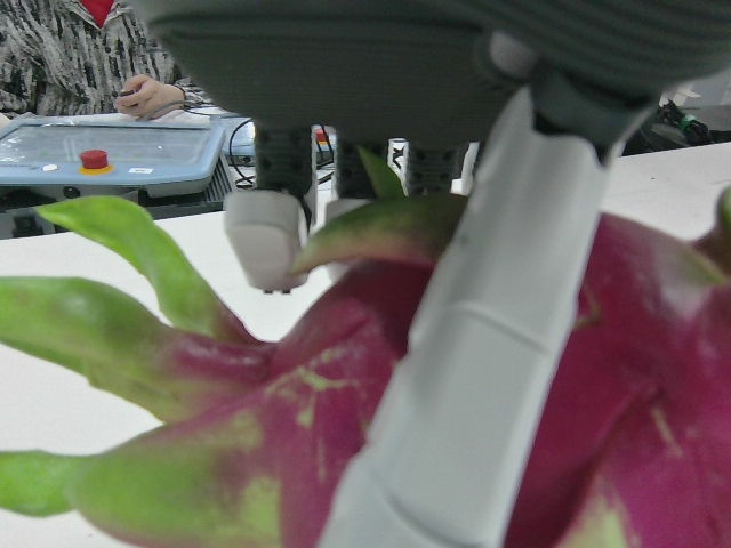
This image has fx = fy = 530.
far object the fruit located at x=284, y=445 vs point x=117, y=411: point x=117, y=411
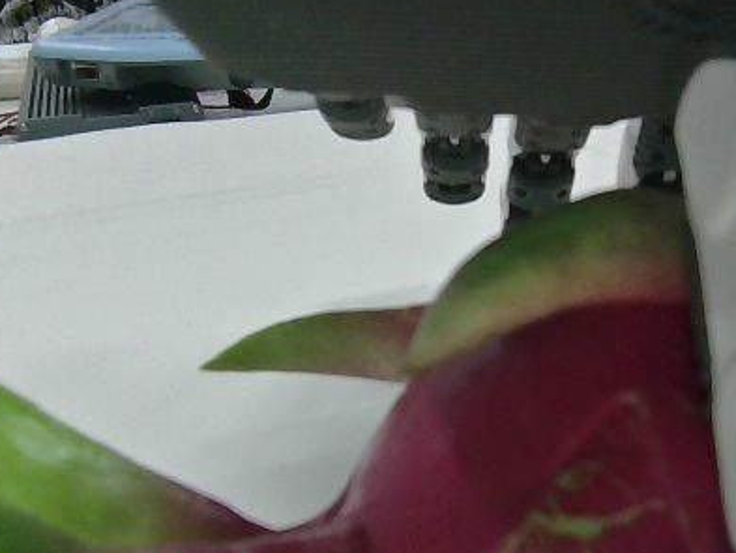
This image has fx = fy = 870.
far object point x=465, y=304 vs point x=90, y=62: point x=90, y=62
